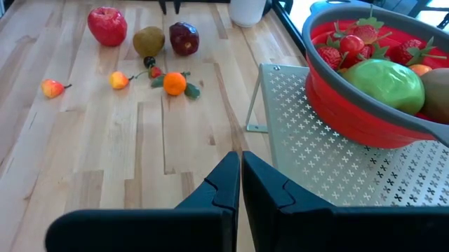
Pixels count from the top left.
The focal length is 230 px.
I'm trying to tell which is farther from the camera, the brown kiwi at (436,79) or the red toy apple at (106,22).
The red toy apple
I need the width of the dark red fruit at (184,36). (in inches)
2.5 in
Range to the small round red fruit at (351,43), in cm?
25.2 cm
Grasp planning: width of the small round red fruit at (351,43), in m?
0.024 m
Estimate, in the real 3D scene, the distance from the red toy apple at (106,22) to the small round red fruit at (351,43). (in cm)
46.3 cm
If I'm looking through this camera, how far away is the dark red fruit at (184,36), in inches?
19.2 in
